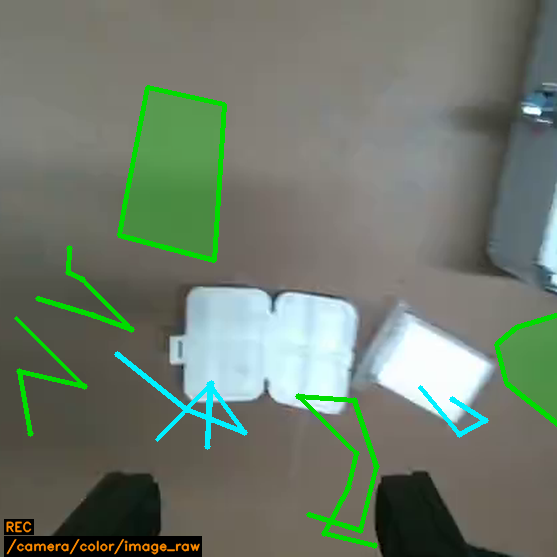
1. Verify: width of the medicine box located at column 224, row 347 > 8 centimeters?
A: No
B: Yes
B
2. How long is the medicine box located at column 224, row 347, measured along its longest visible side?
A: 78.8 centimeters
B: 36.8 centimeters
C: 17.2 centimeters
C
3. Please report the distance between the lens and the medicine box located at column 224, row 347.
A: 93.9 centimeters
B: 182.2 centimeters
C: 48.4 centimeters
C
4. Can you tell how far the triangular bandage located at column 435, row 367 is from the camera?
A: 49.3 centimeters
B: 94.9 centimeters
A
